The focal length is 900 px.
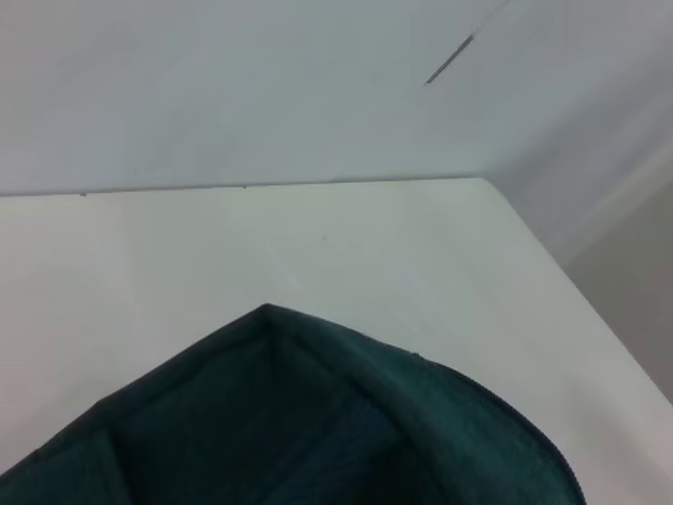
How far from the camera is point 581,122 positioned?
35.93 inches

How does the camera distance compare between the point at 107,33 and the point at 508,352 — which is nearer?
the point at 107,33

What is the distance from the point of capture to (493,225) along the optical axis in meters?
0.809

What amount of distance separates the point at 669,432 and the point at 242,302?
44.1cm

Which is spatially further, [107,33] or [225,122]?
[225,122]

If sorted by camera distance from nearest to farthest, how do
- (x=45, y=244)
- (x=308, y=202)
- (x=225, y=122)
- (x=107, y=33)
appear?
(x=107, y=33), (x=45, y=244), (x=225, y=122), (x=308, y=202)

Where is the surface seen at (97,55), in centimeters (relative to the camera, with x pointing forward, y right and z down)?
(38.4, -10.3, -8.5)

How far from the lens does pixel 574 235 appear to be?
1469 mm

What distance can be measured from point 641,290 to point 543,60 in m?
1.044

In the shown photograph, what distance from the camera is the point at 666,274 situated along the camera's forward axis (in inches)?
63.83

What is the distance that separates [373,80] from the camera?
1.832 ft

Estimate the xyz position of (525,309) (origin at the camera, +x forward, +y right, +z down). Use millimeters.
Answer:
(743, 153, 46)

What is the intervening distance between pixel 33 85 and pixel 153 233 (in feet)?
0.438

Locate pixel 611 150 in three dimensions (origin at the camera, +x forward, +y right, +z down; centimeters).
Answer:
(109.7, 32.8, -12.2)

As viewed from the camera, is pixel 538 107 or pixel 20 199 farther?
pixel 538 107

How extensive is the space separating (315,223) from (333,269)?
0.039 metres

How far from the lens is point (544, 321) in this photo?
2.466 feet

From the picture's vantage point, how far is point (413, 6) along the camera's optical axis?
20.00 inches

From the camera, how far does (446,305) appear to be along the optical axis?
26.03 inches

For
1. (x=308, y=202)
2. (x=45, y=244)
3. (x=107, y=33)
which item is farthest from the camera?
(x=308, y=202)

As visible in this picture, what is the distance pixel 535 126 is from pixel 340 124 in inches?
12.08

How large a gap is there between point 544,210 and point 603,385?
1.494 ft

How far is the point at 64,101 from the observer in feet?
1.306
